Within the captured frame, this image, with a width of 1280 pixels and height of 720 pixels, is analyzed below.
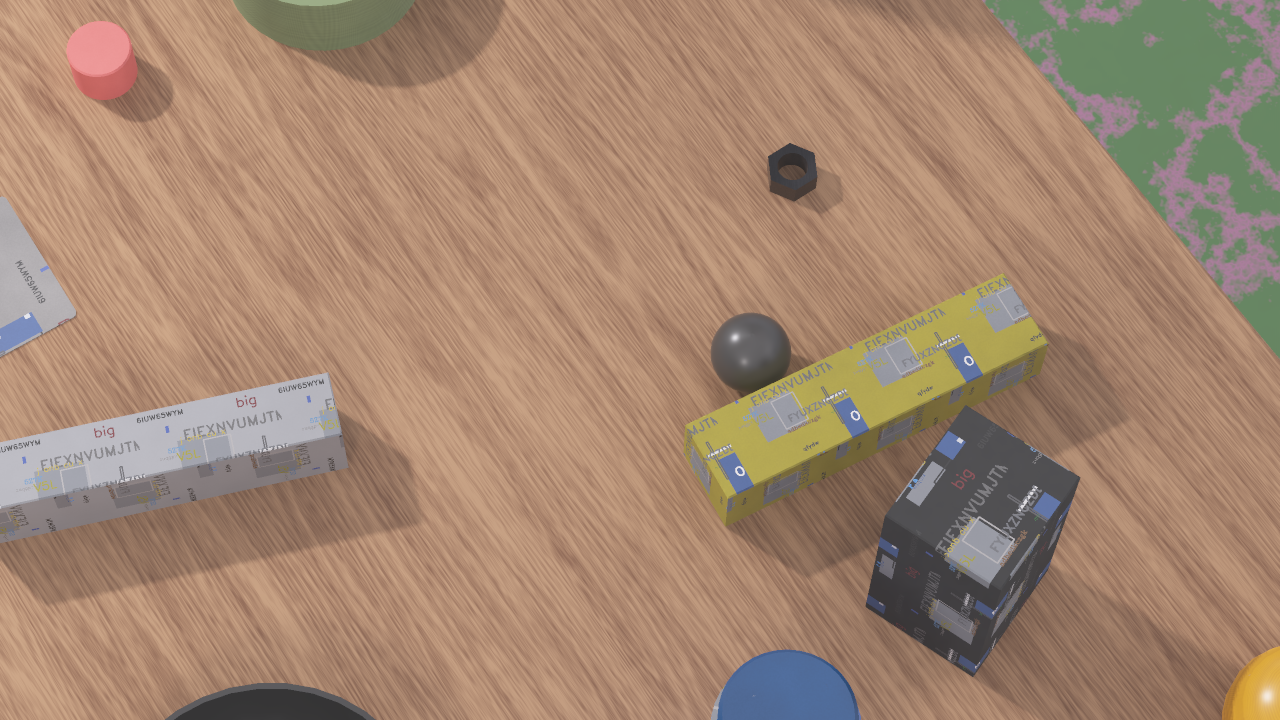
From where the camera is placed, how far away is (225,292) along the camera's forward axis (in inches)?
67.64

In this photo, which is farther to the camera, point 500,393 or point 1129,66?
point 1129,66

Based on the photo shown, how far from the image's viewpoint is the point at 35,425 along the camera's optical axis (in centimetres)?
168.4

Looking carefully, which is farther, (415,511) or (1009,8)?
(1009,8)

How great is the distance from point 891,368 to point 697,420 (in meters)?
0.106

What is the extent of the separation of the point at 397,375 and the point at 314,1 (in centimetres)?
21.4

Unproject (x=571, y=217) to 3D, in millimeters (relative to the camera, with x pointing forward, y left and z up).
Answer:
(1739, 37, 78)

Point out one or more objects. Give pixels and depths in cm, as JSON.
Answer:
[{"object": "cylinder", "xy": [102, 60], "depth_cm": 174.6}, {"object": "ball", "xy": [750, 352], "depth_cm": 166.1}]

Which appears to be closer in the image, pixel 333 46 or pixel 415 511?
pixel 415 511

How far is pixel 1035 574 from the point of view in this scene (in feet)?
5.290

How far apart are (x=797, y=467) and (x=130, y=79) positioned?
439 mm

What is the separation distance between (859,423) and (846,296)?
101mm

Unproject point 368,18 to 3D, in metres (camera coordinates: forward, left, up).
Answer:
(1.764, 0.151, 0.190)

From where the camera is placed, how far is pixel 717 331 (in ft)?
5.508

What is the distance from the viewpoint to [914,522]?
60.20 inches

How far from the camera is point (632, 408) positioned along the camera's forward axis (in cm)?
169.2

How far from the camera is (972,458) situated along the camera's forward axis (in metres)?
1.544

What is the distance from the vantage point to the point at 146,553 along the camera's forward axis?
1.654m
